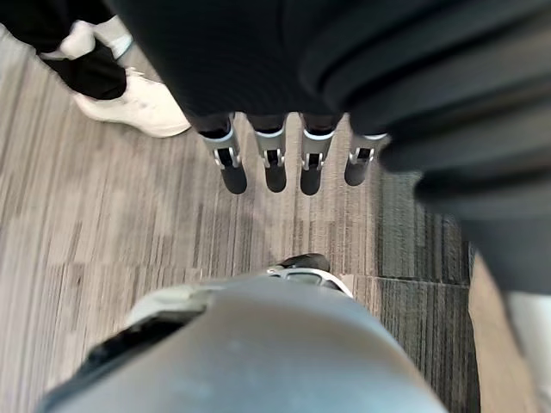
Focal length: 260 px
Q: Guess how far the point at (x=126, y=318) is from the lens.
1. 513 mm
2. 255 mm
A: 1. 513 mm
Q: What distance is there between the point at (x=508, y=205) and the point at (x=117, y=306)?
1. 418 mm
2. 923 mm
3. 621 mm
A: 3. 621 mm
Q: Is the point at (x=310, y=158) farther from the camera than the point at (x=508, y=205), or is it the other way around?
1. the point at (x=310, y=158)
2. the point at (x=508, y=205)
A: 1. the point at (x=310, y=158)
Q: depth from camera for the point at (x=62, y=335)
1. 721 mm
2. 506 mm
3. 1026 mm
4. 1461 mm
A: 2. 506 mm
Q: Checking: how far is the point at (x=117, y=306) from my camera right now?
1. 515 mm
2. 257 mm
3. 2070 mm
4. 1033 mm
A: 1. 515 mm
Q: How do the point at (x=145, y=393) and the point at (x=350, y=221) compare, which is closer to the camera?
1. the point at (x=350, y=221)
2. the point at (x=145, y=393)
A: 2. the point at (x=145, y=393)
